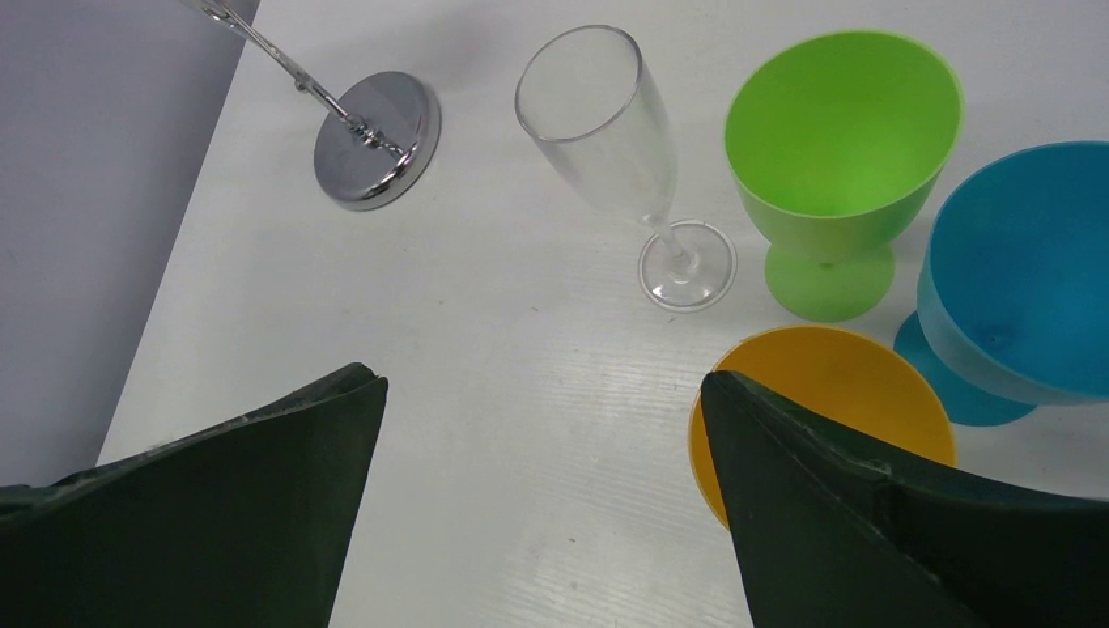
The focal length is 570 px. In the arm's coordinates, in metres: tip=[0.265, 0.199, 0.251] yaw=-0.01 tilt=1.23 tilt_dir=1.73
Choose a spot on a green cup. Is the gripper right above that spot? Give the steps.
Green cup: at (845, 117)
Where the gripper would land: (709, 450)
Error right in the image ≈ 0.094 m
Error up in the image ≈ 0.133 m
Image right, in the arm's axes = (cos(yaw), sin(yaw)) = (cos(-0.01), sin(-0.01)) = (1.000, -0.010)
Image up, in the arm's axes = (-sin(yaw), cos(yaw)) = (0.010, 1.000)
Move = error right × image right + error up × image up = 0.094 × (1.000, -0.010) + 0.133 × (0.010, 1.000) = (0.095, 0.132) m
New position = tip + move = (0.265, 0.199) + (0.095, 0.132) = (0.360, 0.331) m
Distance to move = √(0.095² + 0.132²) = 0.163 m
Lined up (within 0.02 m)? 0.163 ≥ 0.02, so no
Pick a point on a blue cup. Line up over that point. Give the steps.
Blue cup: at (1010, 314)
Where the gripper would land: (709, 450)
Error right in the image ≈ 0.152 m
Error up in the image ≈ 0.052 m
Image right, in the arm's axes = (cos(yaw), sin(yaw)) = (cos(-0.01), sin(-0.01)) = (1.000, -0.010)
Image up, in the arm's axes = (-sin(yaw), cos(yaw)) = (0.010, 1.000)
Move = error right × image right + error up × image up = 0.152 × (1.000, -0.010) + 0.052 × (0.010, 1.000) = (0.153, 0.050) m
New position = tip + move = (0.265, 0.199) + (0.153, 0.050) = (0.418, 0.249) m
Distance to move = √(0.153² + 0.050²) = 0.161 m
Lined up before moving (within 0.02 m)? 0.161 ≥ 0.02, so no
